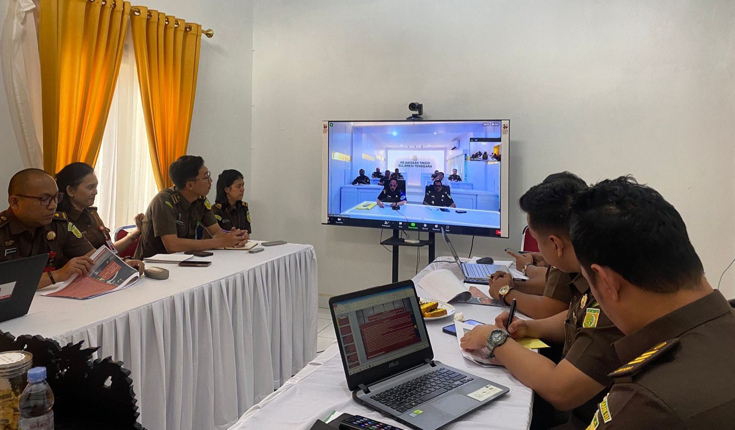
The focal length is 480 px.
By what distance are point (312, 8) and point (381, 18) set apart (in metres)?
0.73

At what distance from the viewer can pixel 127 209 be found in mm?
3641

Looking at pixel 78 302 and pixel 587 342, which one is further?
pixel 78 302

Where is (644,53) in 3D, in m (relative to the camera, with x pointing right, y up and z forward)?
(2.07, 1.20, 3.55)

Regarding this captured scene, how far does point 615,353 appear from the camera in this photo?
3.62ft

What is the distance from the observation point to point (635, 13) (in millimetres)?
3555

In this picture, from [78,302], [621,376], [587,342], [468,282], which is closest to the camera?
[621,376]

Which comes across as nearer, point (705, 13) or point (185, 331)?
point (185, 331)

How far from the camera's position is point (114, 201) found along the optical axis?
3500 mm

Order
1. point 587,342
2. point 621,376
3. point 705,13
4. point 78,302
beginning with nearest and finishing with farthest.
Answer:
1. point 621,376
2. point 587,342
3. point 78,302
4. point 705,13

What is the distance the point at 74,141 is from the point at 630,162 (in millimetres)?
3930

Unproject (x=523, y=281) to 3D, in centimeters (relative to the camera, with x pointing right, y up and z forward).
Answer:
(70, -30, 212)

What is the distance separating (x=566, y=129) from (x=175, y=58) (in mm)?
3187

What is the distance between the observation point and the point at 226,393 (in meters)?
2.36

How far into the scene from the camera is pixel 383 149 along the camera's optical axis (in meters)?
4.11

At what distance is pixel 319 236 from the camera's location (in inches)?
183

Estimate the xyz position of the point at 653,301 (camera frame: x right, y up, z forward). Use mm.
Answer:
(496, -150, 824)

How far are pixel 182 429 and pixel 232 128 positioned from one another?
3.17m

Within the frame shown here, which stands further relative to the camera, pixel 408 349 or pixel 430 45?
pixel 430 45

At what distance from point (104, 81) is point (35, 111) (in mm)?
480

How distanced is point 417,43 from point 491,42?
2.09 feet

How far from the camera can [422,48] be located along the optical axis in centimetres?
415

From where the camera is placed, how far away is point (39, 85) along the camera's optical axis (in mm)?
2947
